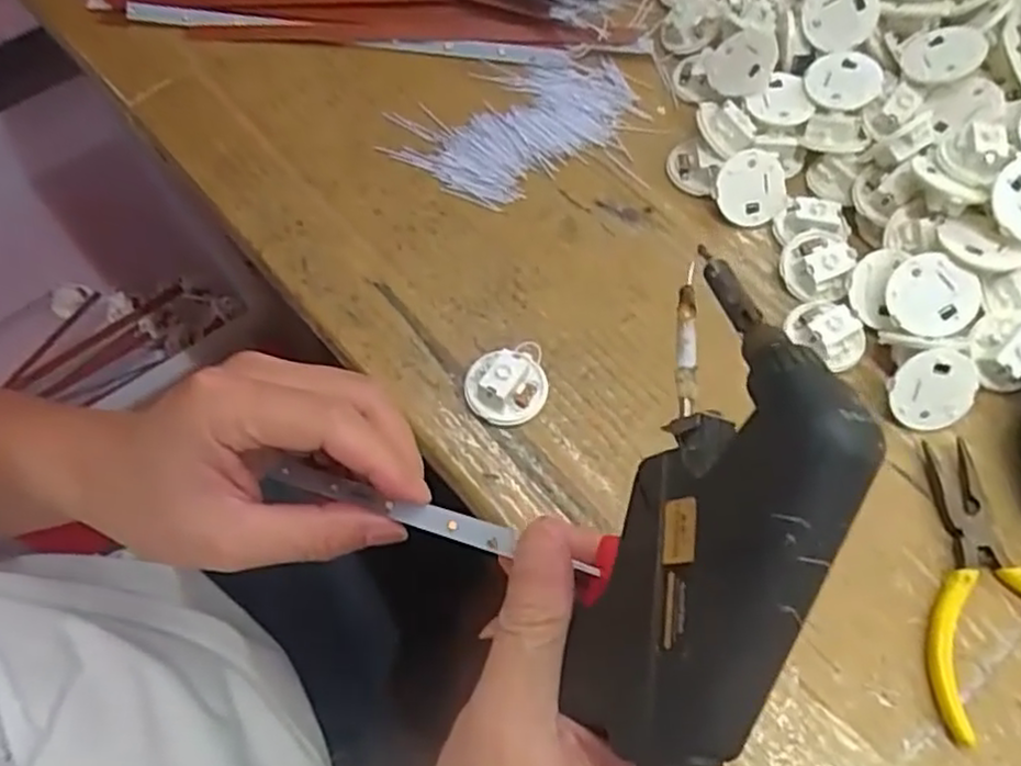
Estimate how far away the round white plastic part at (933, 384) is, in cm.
35.0
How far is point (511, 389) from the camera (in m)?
0.352
